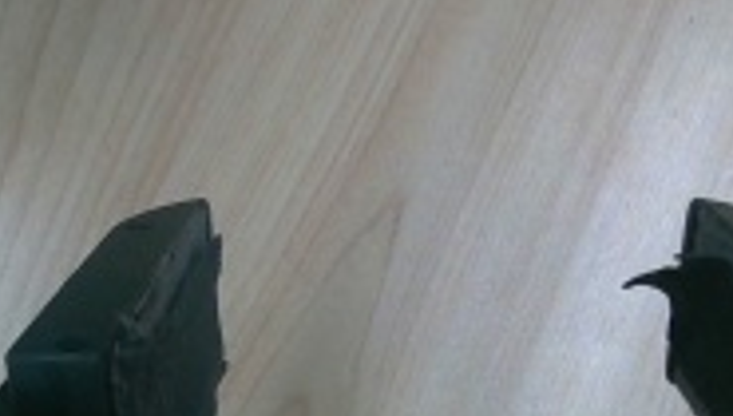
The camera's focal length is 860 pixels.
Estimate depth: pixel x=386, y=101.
The depth is 20.3 centimeters.
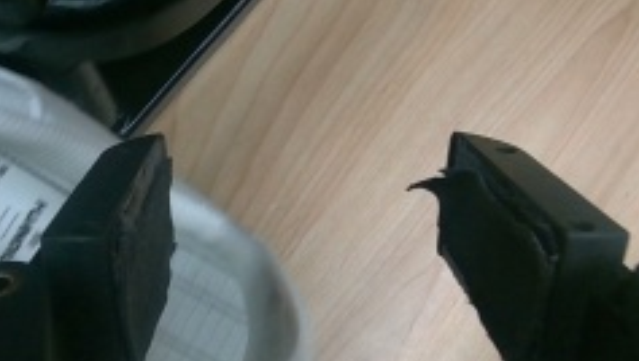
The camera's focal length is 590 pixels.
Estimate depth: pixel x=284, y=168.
The depth is 23.7 centimeters.
